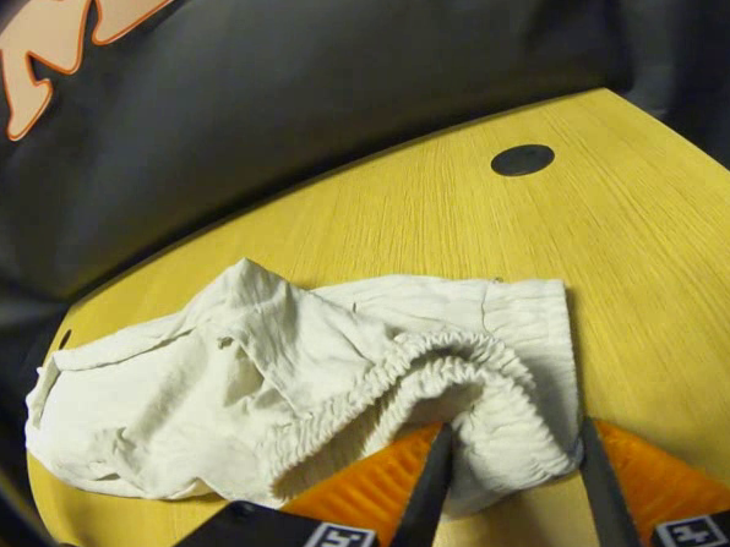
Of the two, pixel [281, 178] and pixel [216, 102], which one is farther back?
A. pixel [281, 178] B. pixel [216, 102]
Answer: A
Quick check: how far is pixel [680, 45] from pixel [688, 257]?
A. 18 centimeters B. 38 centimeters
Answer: B
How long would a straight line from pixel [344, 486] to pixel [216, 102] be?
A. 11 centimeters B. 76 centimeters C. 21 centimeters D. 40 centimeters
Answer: D
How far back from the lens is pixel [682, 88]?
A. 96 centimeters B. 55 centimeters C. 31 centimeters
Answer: C
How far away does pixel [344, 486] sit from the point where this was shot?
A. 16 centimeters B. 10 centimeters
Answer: B
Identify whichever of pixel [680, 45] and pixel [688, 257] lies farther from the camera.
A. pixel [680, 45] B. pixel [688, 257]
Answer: A
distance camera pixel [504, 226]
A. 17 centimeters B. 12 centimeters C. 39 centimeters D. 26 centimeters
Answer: D
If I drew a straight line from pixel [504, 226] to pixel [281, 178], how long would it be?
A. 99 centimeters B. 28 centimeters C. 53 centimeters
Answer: B
